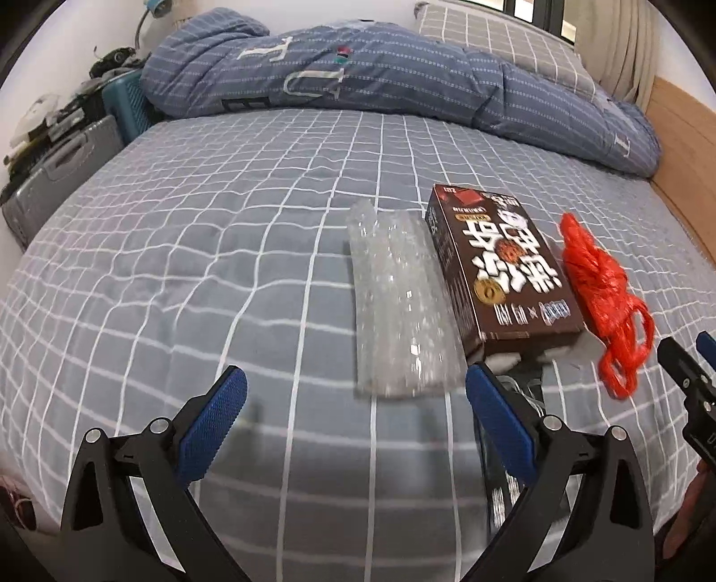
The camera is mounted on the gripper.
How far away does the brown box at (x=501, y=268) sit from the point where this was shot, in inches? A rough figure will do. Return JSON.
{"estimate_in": 7}
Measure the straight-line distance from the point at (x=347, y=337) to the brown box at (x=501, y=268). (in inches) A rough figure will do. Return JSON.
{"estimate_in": 5}
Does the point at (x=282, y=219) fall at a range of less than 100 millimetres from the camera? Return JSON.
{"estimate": false}
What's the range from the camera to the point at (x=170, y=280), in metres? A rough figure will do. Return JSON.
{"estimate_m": 0.21}
